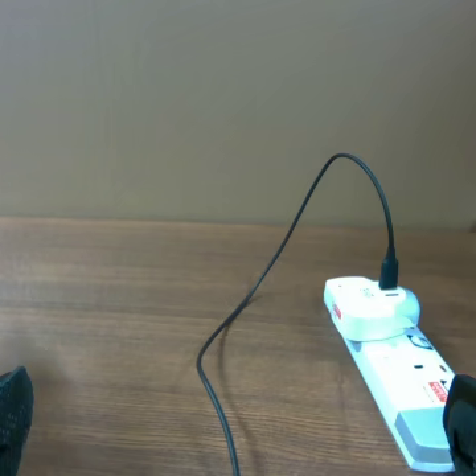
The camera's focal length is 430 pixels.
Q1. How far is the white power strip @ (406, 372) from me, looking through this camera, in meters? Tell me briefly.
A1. Somewhere near 0.327m.

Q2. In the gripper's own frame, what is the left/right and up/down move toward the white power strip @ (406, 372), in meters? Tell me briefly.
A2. Move the gripper 0.127m right and 0.159m down.

